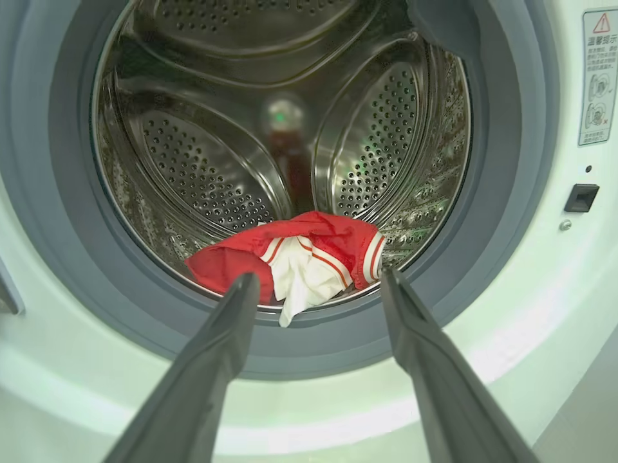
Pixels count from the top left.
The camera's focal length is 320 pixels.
[request] Check if the matt grey rubber seal @ (28, 193) is closer to camera than pixel (309, 288).
[reply] yes
[request] what is distance of pixel (27, 69) to the camera
A rough figure will do. Answer in a sentence.
[reply] The camera is 5 inches from pixel (27, 69).
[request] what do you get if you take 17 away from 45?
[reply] you get 28
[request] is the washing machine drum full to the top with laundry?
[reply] no, it's mostly empty
[request] Checking: how far is the spot @ (317, 247) from my camera right now? A rough figure will do. Answer in a sentence.
[reply] The camera is 13 inches from the spot @ (317, 247).
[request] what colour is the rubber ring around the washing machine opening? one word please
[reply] grey
[request] How far is the spot @ (317, 247) from the matt grey rubber seal @ (28, 193)? A rough figure will do. Tell me briefly.
[reply] Somewhere around 9 inches.
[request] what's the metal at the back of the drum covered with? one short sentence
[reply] it has panels dotted with lots of small round holes.
